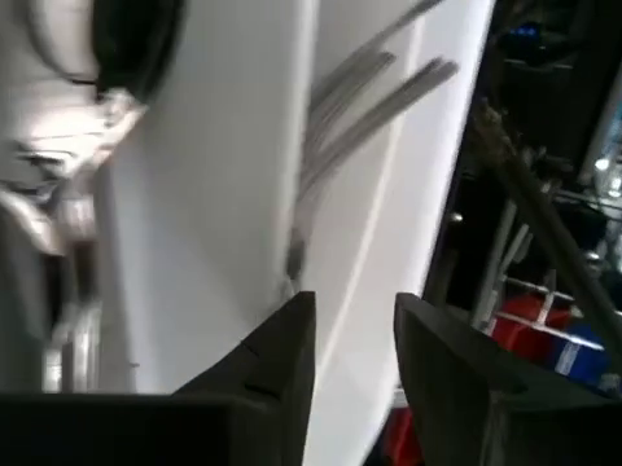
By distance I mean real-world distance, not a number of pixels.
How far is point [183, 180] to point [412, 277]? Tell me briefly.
roughly 149 millimeters

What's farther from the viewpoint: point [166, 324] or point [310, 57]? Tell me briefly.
I think point [166, 324].

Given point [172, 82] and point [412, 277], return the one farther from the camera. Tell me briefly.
Looks like point [412, 277].

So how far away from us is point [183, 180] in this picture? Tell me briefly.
Depth: 87 millimeters.

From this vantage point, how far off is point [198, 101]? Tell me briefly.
79 millimeters or so.

